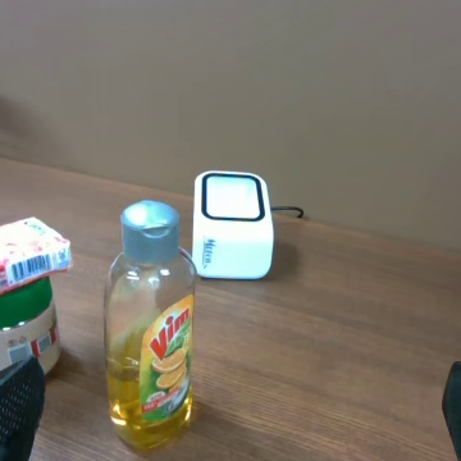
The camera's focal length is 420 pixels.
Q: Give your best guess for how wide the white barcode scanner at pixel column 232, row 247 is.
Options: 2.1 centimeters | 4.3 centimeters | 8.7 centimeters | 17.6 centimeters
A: 8.7 centimeters
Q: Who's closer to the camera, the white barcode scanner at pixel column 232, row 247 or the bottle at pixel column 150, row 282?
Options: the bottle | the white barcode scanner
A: the bottle
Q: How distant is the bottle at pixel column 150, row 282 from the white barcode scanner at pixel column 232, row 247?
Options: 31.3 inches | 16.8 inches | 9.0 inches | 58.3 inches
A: 9.0 inches
